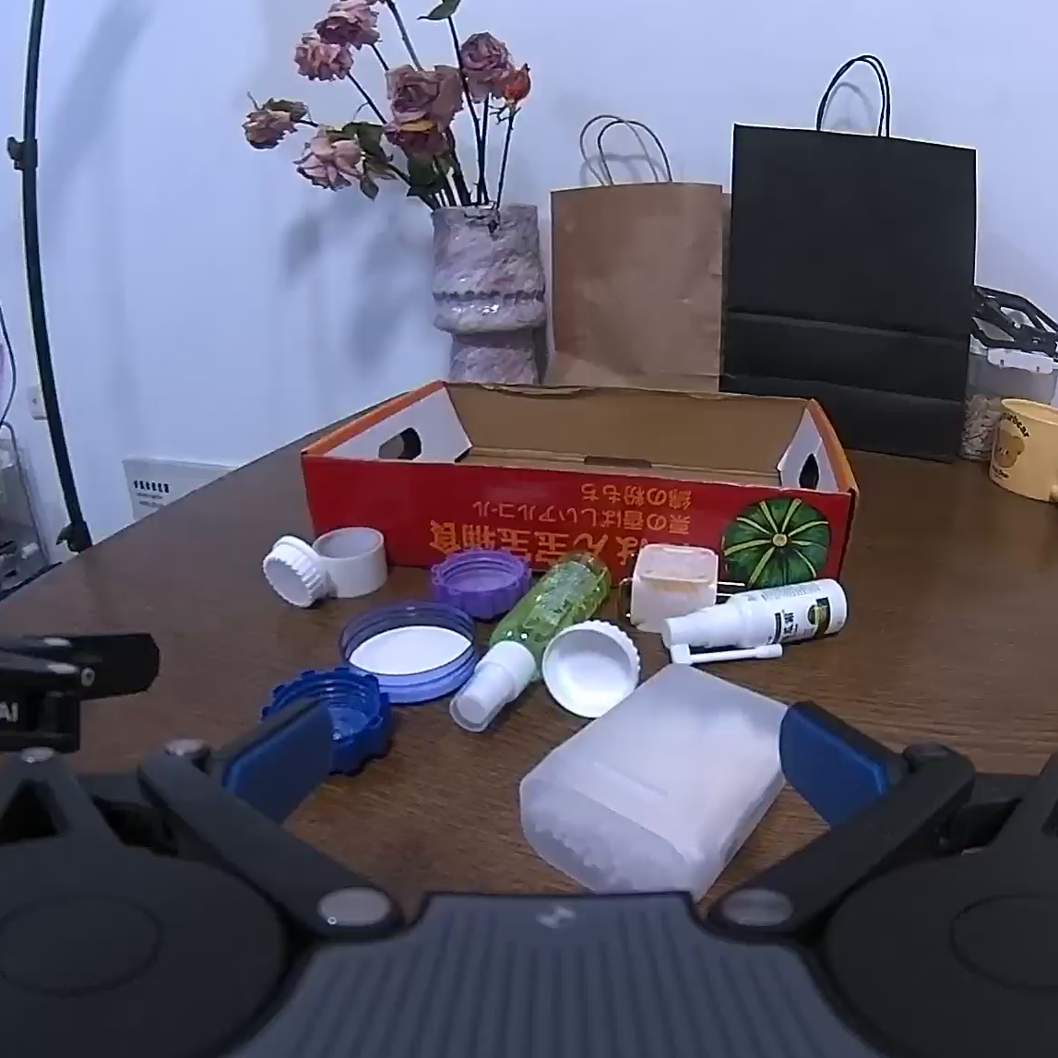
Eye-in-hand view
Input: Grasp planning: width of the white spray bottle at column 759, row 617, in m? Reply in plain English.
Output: About 0.034 m, judging by the image.
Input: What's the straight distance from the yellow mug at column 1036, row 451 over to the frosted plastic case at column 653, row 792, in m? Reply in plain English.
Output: 0.554 m
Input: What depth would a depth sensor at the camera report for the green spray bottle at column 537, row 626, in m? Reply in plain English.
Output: It's roughly 0.312 m from the lens.
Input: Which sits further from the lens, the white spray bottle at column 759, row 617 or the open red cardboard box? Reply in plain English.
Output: Looks like the open red cardboard box.
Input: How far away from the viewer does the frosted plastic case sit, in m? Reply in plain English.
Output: I'd say 0.197 m.
